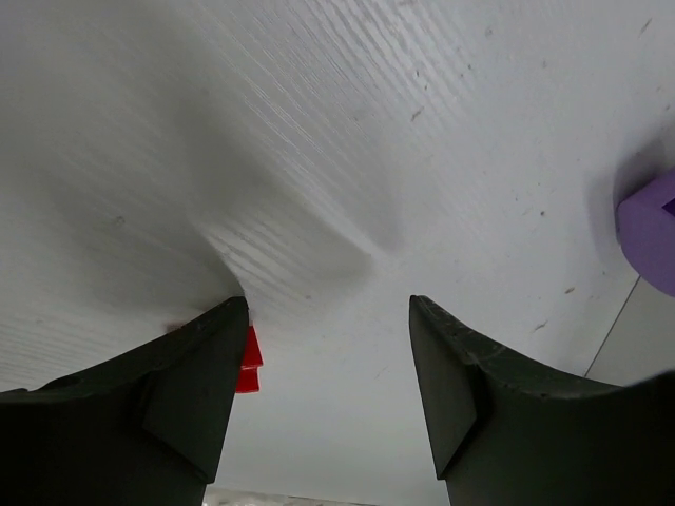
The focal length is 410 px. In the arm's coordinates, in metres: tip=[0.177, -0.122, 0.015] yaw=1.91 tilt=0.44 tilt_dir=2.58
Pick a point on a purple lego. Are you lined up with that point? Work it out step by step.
Purple lego: pixel (645, 213)
Where the gripper would land: (315, 286)
Offset right in the picture: about 0.140 m
Offset up in the picture: about 0.014 m
Picture right, in the arm's axes = (cos(yaw), sin(yaw)) = (cos(1.91), sin(1.91)) = (-0.333, 0.943)
Picture up, in the arm's axes = (-sin(yaw), cos(yaw)) = (-0.943, -0.333)
Move = offset right * picture right + offset up * picture up = 0.140 * (-0.333, 0.943) + 0.014 * (-0.943, -0.333) = (-0.060, 0.127) m
Target = tip + move = (0.177, -0.122) + (-0.060, 0.127) = (0.117, 0.005) m
Distance to move = sqrt((-0.060)^2 + 0.127^2) = 0.140 m
Lined up (within 0.02 m)? 0.140 >= 0.02, so no
